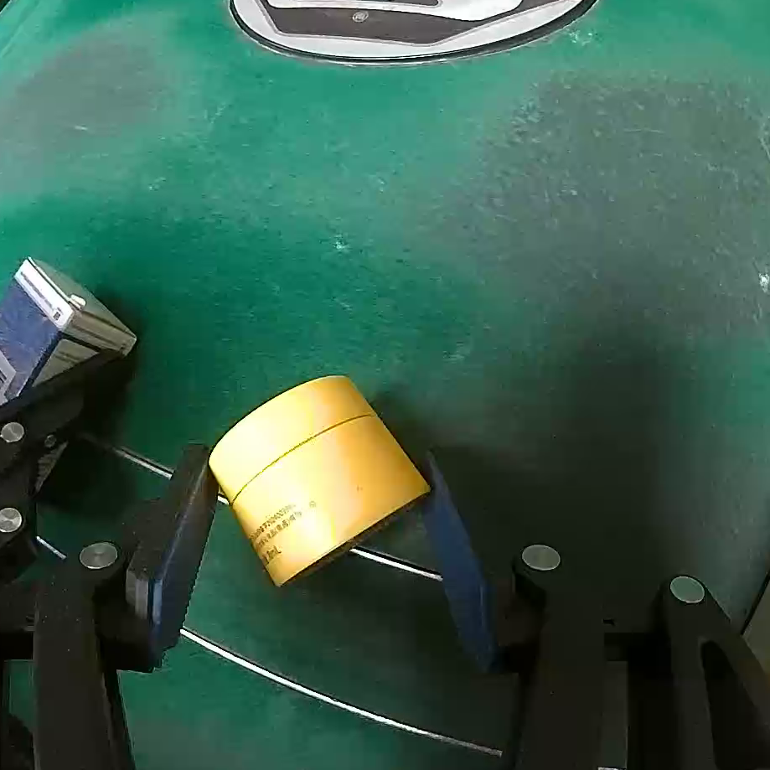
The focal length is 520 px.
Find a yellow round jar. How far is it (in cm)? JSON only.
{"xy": [319, 488], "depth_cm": 9.2}
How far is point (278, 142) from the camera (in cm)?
17.4
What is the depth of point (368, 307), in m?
0.145
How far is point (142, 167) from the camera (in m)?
0.191
